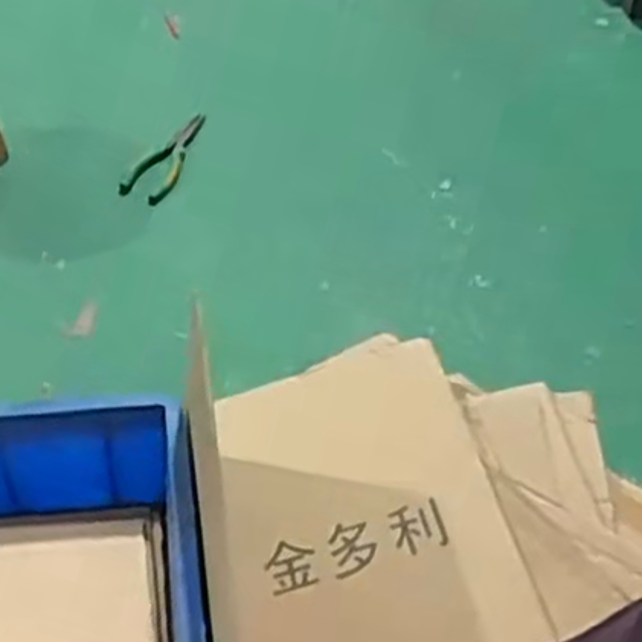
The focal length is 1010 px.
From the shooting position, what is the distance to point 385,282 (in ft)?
4.300

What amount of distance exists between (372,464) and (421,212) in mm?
546

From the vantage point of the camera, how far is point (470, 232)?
53.09 inches

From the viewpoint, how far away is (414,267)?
131.6cm

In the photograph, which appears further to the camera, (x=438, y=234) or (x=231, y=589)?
(x=438, y=234)

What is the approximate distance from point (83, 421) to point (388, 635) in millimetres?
334

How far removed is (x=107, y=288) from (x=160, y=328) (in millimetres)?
96

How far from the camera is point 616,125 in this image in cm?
157.1

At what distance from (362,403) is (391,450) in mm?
59

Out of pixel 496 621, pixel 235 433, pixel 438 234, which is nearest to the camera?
pixel 496 621

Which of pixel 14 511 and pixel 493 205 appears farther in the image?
pixel 493 205

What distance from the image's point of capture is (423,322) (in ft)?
4.344

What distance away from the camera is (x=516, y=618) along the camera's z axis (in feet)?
2.931

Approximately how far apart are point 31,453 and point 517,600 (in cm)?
45.6

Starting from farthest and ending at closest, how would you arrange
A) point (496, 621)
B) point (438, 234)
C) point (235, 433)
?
1. point (438, 234)
2. point (235, 433)
3. point (496, 621)

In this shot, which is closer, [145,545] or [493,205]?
[145,545]

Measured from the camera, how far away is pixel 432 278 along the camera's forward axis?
1.306m

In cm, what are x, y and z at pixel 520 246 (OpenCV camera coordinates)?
(26.8, -10.1, 139.2)

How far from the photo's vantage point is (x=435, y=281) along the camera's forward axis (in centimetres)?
131.4

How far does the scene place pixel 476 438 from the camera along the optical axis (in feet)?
3.206

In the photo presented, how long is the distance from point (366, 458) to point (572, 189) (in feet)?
2.236

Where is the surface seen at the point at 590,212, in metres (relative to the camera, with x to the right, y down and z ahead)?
(0.383, -0.154, 1.480)

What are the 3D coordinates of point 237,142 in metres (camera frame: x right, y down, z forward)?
(-0.125, -0.265, 1.494)
